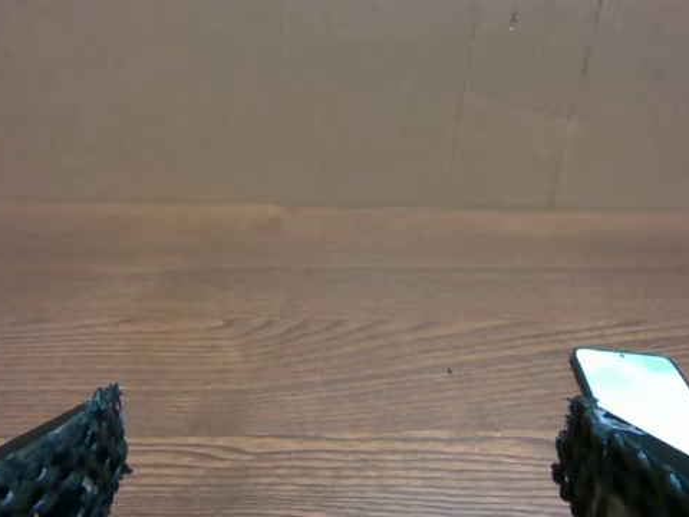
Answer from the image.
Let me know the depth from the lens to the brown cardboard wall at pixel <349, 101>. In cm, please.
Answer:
54.5 cm.
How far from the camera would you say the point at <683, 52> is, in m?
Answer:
0.536 m.
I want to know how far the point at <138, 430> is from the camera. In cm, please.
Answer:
29.6 cm.
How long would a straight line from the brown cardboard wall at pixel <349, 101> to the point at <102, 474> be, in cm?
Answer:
51.2 cm.
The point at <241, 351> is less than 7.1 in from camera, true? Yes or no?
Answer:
No.
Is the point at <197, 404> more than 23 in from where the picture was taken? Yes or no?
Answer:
No.
